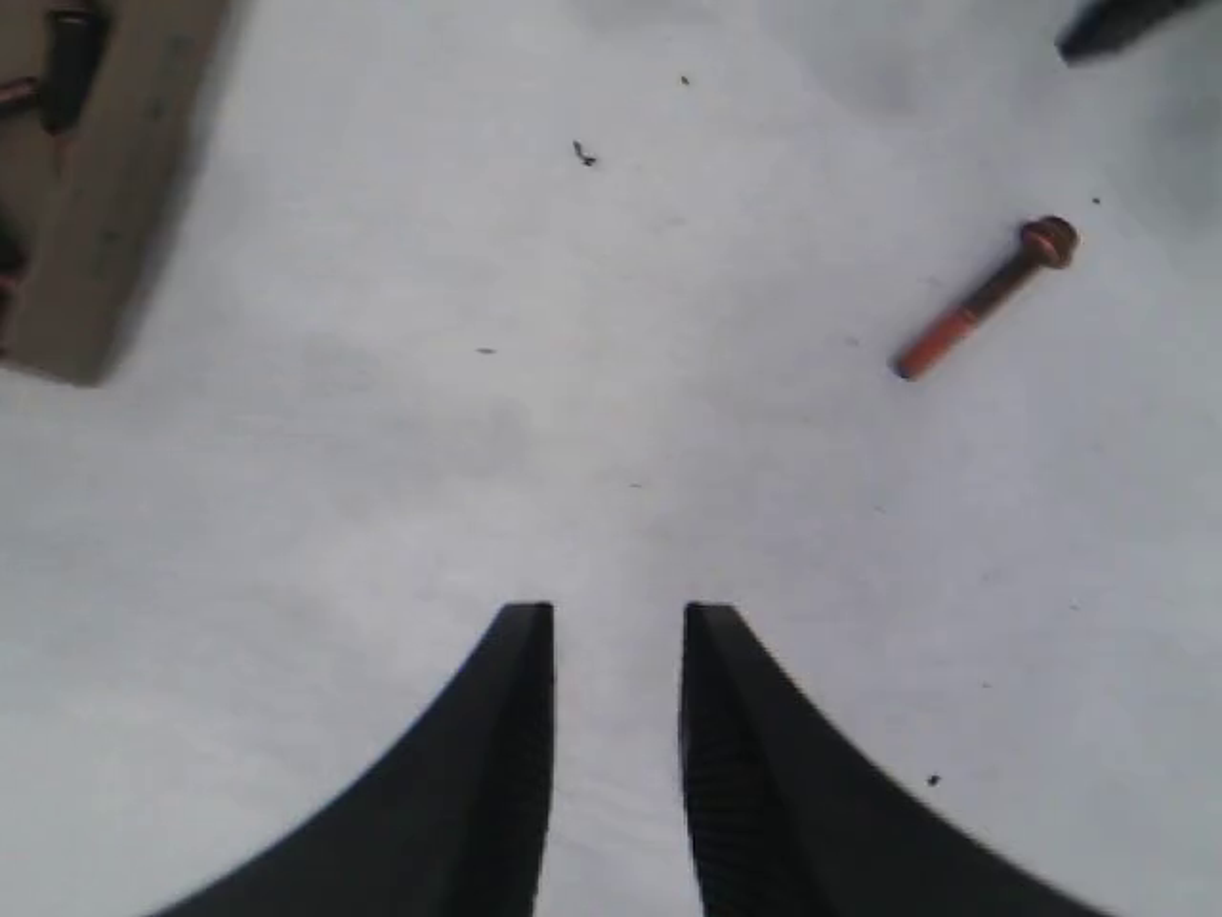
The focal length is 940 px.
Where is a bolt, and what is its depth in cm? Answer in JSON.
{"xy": [984, 298], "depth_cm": 33.7}
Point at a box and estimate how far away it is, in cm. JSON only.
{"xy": [107, 230], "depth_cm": 30.6}
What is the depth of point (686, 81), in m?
0.349
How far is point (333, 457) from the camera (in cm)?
32.0
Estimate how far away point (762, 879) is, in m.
0.071
